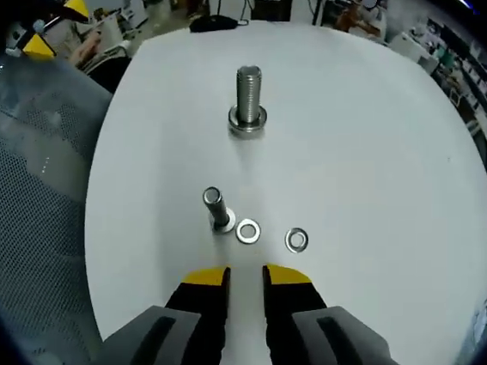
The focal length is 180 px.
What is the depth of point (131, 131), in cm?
18.2
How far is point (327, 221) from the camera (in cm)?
14.2
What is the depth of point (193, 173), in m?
0.159
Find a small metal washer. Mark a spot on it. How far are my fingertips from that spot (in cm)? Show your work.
Where the fingertips would meet: pixel (254, 259), depth ≈ 12.8 cm
Small metal washer: pixel (247, 222), depth ≈ 14.2 cm
Ahead = object depth - fingertip depth = 14.2 - 12.8 = 1.4 cm
Right of the fingertips ≈ -0.4 cm
Down from the fingertips ≈ -2.6 cm
Straight-line distance = sqrt(ahead^2 + right^2 + down^2) = sqrt(1.4^2 + (-0.4)^2 + (-2.6)^2) = 3.0 cm
